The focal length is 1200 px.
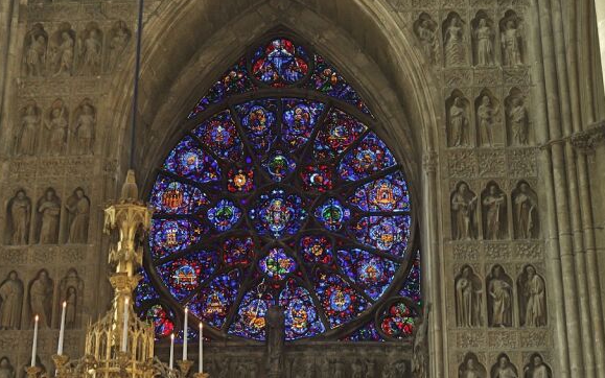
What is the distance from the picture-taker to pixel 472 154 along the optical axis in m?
16.5

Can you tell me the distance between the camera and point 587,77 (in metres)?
16.0

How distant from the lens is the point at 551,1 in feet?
55.0

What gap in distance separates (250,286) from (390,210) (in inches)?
94.7

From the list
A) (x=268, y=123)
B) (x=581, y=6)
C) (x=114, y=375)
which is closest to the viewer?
(x=114, y=375)

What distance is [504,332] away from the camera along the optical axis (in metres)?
15.5

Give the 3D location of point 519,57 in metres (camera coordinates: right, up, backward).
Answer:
(3.05, 1.84, -16.94)

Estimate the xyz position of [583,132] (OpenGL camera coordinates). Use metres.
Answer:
(3.67, 0.74, -15.73)

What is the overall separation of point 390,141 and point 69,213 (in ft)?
16.7

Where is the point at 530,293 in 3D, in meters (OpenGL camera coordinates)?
(2.97, -1.37, -15.72)

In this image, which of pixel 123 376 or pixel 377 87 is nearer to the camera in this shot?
pixel 123 376

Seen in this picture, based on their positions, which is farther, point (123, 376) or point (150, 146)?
point (150, 146)

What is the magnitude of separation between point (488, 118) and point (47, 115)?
20.2 feet

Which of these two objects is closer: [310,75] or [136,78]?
[136,78]

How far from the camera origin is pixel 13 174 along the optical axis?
1651 cm

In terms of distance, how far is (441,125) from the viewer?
16590 millimetres

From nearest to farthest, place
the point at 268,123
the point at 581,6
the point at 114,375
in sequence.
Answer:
the point at 114,375, the point at 581,6, the point at 268,123

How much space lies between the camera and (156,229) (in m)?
18.1

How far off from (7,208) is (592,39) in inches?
322

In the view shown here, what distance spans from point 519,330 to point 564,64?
3679 mm

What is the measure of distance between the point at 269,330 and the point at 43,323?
10.2 feet

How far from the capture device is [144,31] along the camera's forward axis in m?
17.1

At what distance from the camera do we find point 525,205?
53.0ft
